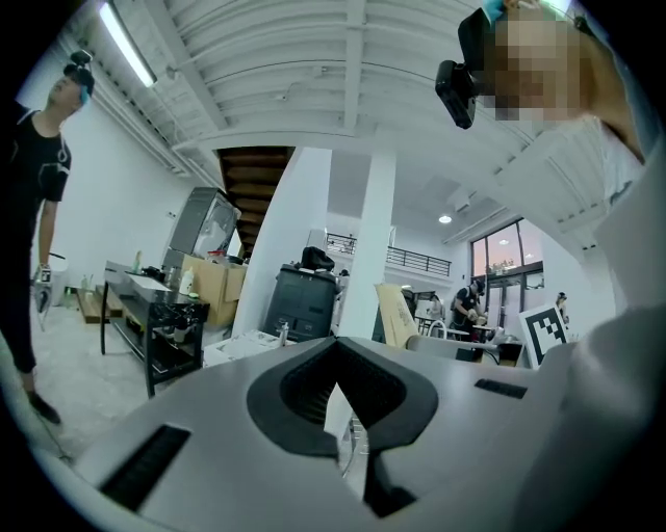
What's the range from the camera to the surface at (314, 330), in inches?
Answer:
49.1 in
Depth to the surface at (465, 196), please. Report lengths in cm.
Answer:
431.7 cm
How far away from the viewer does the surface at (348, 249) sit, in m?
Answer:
6.855 m
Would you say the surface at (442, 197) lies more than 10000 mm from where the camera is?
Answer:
no
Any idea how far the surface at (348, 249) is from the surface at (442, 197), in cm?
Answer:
430.4 cm
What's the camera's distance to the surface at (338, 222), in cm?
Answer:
719.1 cm
